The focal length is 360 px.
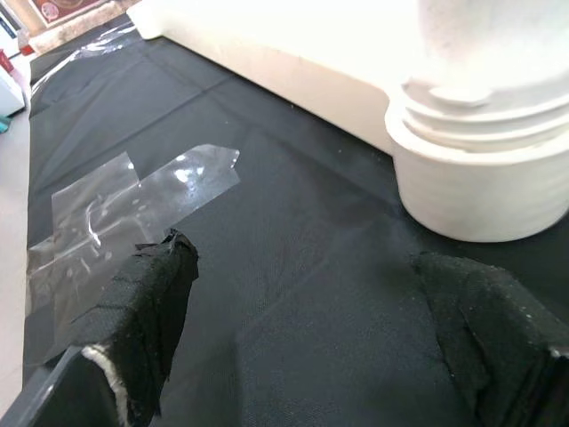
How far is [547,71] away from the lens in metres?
0.08

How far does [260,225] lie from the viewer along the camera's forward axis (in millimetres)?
174

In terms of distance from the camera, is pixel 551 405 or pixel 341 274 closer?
pixel 551 405

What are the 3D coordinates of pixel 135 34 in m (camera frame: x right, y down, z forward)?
(-0.218, -0.259, 0.513)

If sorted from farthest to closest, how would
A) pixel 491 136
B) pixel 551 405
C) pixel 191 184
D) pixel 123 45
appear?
1. pixel 123 45
2. pixel 191 184
3. pixel 491 136
4. pixel 551 405

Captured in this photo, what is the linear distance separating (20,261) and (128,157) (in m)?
0.10

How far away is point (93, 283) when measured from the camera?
185 mm

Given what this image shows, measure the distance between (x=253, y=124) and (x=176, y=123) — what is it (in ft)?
0.26

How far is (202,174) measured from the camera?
0.723 feet

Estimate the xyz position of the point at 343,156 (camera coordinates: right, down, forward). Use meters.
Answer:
(0.030, -0.031, 0.190)

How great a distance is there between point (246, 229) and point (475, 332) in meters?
0.12

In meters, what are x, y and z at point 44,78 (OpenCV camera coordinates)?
(-0.350, -0.197, 0.517)

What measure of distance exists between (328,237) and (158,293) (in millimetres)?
94

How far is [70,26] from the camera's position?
0.82 metres

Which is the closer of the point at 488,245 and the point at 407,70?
the point at 407,70

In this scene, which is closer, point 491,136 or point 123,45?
point 491,136

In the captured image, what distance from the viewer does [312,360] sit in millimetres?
122

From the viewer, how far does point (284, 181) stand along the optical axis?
0.19 metres

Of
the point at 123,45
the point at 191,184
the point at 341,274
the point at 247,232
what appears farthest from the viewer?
the point at 123,45

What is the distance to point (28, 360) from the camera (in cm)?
16.3

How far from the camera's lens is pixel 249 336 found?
0.14m

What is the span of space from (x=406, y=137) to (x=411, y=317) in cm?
6.0

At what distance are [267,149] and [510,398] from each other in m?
0.18
